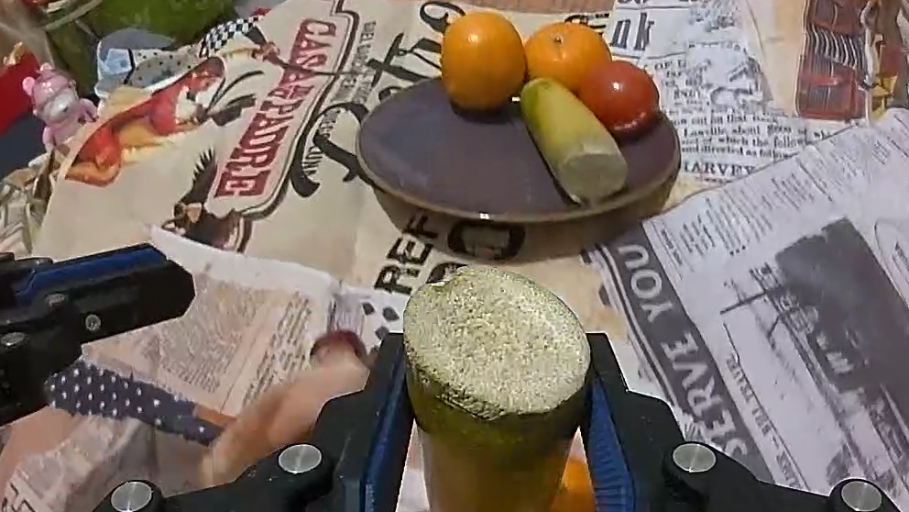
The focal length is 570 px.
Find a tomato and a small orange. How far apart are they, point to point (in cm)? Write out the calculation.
Tomato: pixel (620, 93), depth: about 33.2 cm
Small orange: pixel (483, 60), depth: about 35.3 cm
Offset in the image plane: about 8.7 cm
Depth offset = 35.3 - 33.2 = 2.1 cm
Straight-line distance = sqrt(offset in the image plane^2 + depth offset^2) = sqrt(8.7^2 + 2.1^2) = 8.9 cm
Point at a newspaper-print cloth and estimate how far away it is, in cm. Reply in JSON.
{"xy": [844, 292], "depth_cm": 24.1}
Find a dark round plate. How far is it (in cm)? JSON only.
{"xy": [442, 159], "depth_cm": 34.6}
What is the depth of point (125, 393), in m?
0.253
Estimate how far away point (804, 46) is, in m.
0.372
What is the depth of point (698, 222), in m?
0.287
